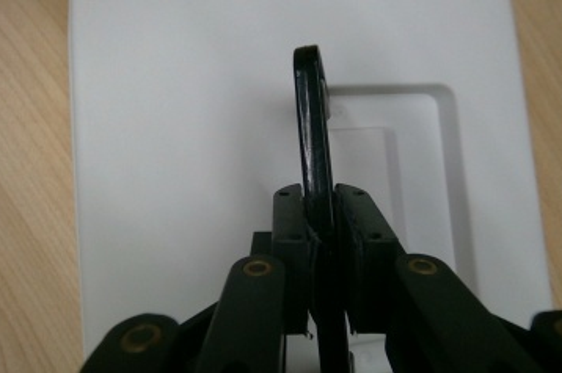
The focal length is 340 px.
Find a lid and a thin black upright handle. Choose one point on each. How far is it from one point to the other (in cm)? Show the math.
Lid: at (192, 157), depth ≈ 14.1 cm
Thin black upright handle: at (314, 133), depth ≈ 8.8 cm
Gap across the image ≈ 4.7 cm
Depth gap = 14.1 − 8.8 = 5.3 cm
Straight-line distance = √(gap across the image² + depth gap²) = √(4.7² + 5.3²) = 7.1 cm
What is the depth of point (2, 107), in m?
0.13
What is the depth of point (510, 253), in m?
0.15
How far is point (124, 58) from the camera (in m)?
0.14
